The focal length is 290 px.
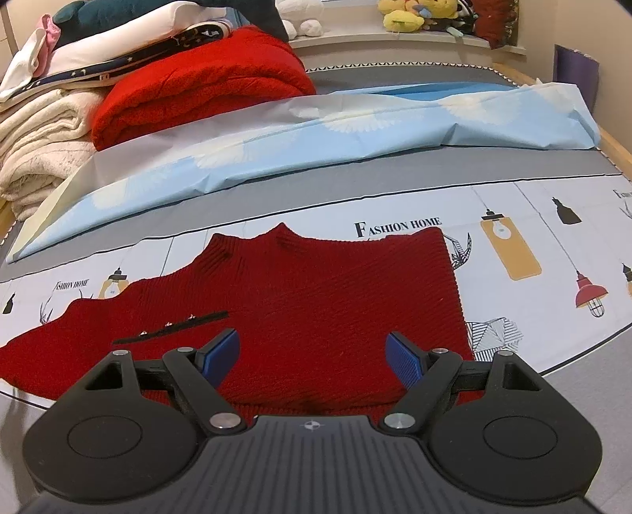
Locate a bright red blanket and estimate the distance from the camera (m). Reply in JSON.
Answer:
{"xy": [197, 82], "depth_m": 0.488}

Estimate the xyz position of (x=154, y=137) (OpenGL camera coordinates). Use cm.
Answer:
(-37.1, 30.3, -57.5)

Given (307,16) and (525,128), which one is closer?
(525,128)

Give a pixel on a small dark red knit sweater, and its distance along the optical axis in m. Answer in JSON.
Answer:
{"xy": [316, 300], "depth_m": 0.319}

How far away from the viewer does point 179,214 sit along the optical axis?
49.9 centimetres

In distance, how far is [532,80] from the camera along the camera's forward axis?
713mm

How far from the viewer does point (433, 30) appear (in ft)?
2.703

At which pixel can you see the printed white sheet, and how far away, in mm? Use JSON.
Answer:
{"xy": [533, 316], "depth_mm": 277}

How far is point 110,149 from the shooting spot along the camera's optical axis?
53.0cm

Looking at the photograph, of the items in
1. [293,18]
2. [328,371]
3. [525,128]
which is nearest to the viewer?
[328,371]

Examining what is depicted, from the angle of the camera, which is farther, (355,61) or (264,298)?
(355,61)

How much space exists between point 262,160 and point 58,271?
20.13 inches

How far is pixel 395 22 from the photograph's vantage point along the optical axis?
777 millimetres

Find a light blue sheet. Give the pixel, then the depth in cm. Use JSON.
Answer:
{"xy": [316, 134], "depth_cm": 56.3}

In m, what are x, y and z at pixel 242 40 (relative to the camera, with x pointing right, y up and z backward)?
(-0.169, 0.537, -0.538)

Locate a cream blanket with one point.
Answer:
(35, 146)

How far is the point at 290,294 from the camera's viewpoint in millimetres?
331

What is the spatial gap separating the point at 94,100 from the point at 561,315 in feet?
3.490

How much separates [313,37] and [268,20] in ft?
1.175

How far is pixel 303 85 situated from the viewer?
1.889 ft

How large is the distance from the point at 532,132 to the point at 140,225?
861 millimetres

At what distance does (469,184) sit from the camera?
433 mm
